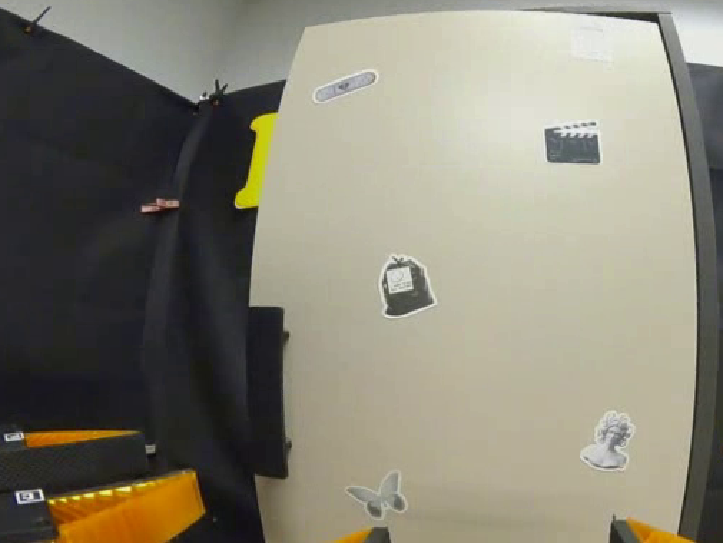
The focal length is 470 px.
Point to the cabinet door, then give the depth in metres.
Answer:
(476, 358), 0.298 metres

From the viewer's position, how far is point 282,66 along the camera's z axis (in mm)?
1299

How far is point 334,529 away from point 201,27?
70.28 inches

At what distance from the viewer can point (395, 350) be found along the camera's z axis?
32.2 cm

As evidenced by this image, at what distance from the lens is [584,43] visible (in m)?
0.31

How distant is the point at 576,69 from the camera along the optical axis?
31.2cm

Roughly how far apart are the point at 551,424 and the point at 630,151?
23.1cm

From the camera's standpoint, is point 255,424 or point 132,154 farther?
point 132,154

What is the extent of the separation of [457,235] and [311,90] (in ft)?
0.71

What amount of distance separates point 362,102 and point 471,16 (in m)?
0.14

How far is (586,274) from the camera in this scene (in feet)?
0.91

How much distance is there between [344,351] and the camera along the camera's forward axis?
337 mm

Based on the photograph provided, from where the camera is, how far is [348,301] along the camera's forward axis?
344 mm

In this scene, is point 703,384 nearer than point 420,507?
Yes

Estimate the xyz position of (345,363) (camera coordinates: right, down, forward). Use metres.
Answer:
(-0.013, 0.076, 0.334)

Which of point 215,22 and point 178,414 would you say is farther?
point 215,22

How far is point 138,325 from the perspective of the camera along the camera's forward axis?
1.10 meters

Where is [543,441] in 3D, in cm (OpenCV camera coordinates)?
(11.6, 12.8, 26.7)
